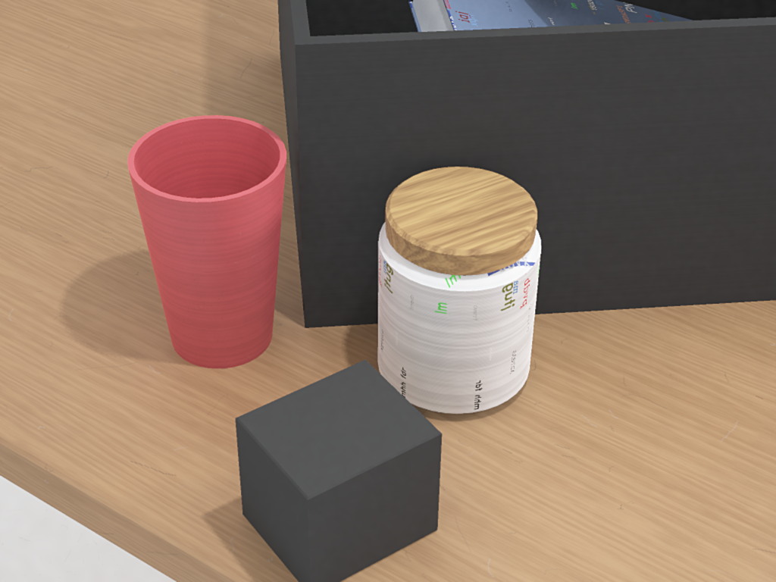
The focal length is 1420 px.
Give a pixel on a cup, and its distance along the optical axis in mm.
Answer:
(213,236), 671 mm

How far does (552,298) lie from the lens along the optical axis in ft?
2.512

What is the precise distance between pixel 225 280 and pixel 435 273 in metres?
0.107

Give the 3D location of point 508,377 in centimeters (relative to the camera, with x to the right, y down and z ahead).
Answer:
(5.9, 4.3, 69.9)

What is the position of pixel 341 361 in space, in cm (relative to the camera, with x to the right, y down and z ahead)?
(-2.4, 3.7, 74.0)

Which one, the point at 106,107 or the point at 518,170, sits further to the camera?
the point at 106,107

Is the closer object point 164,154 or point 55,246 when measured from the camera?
point 164,154

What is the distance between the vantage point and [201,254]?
67.8 cm

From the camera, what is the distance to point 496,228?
0.658 m

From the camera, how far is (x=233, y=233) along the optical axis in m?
0.673

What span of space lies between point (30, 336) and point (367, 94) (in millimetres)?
228

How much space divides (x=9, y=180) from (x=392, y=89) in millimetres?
303

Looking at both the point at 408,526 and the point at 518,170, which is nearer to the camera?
the point at 408,526

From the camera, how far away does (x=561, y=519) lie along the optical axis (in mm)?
655

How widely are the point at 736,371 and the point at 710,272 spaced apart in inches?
2.36

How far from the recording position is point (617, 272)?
759 mm

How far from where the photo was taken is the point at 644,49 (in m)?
0.676

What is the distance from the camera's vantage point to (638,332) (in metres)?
0.761
